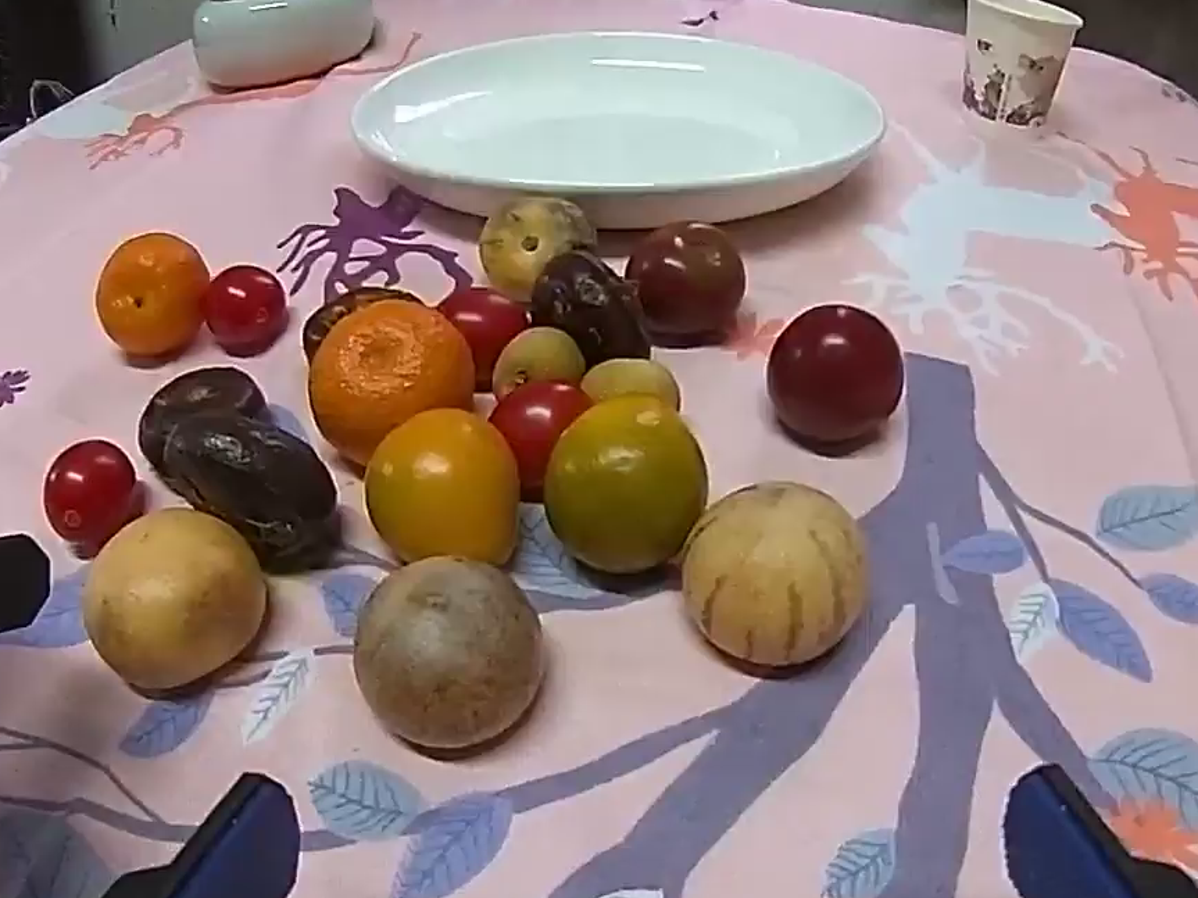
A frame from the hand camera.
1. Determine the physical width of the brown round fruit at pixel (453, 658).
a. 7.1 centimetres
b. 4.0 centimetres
b.
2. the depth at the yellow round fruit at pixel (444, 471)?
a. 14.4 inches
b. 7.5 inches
b.
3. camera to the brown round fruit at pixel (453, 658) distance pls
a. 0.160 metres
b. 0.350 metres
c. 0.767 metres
a.
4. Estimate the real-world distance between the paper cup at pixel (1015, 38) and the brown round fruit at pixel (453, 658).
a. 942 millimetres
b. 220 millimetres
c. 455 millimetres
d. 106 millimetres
c.
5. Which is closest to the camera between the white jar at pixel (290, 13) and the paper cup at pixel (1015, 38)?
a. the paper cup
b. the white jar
a.
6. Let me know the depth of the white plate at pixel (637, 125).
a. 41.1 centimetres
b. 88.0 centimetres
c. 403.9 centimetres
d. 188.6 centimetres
a.
